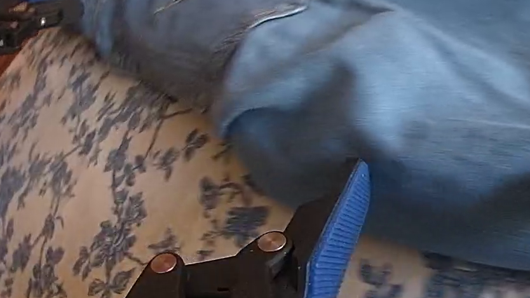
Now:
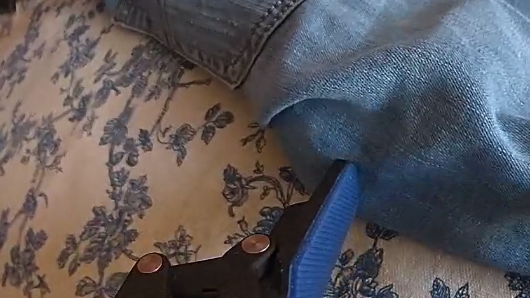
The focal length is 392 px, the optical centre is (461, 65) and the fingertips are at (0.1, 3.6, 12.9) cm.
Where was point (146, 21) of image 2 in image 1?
[136, 65]
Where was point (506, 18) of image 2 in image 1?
[406, 28]
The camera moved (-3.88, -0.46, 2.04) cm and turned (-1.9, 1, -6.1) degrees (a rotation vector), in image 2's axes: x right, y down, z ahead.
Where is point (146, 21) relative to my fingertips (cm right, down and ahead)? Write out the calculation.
Same point in image 1: (136, 65)
Lens distortion: too large to triangulate
Depth ≈ 16.4 cm
Right of the camera ≈ -17.5 cm
Down from the camera ≈ -2.4 cm
From the fingertips = (right, down, depth) - fingertips = (-17.5, -2.4, 16.4) - (0.1, 3.6, 12.9) = (-17.6, -6.0, 3.5) cm
Between the fingers? no
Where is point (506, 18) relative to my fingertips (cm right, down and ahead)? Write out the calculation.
Same point in image 1: (406, 28)
Lens distortion: small
Corrected for the turn = (406, 28) rotated by (1.9, -1, 6.1) degrees = (404, 9)
Disparity in x = 404 - 506 = -102 px
Pixels from centre = 404 - 461 = -57 px
Depth = (focal length * move right - pixels from centre * move ahead) / disparity = (392 * (-3.88) - (-57) * 2.04) / (-102) = (-1520.96 - (-116.28)) / (-102) = -1404.68 / (-102) = 13.8 cm
Right of the camera = (x - centre x) * depth / focal length = (506 - 461) * 13.8 / 392 = 1.6 cm
Down from the camera = (y - centre y) * depth / focal length = (18 - 65) * 13.8 / 392 = -1.7 cm
From the fingertips = (right, down, depth) - fingertips = (1.6, -1.7, 13.8) - (0.1, 3.6, 12.9) = (1.5, -5.3, 0.9) cm
Between the fingers? no
